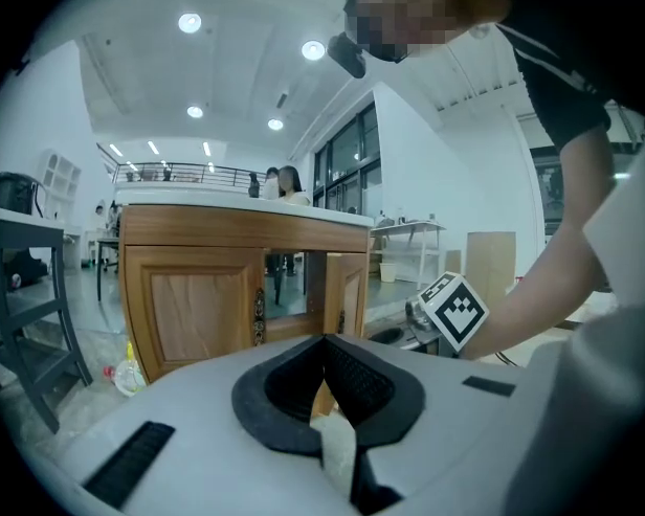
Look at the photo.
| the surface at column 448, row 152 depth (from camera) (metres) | 1.67 |
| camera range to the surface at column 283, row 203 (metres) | 0.32 |
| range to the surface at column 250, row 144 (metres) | 4.95 |
